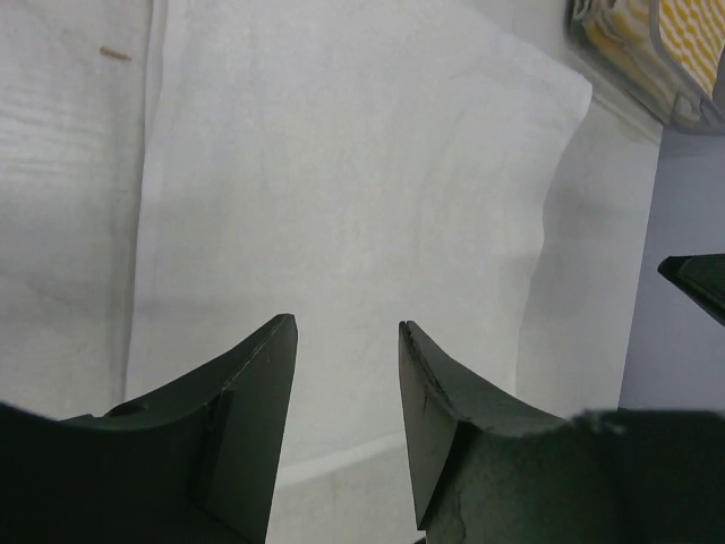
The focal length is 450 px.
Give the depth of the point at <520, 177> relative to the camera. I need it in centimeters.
about 41.5 centimeters
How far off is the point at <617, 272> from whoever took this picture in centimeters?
about 61.2 centimeters
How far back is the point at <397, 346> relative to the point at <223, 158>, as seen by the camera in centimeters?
about 10.9 centimeters
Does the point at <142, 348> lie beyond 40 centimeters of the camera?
no
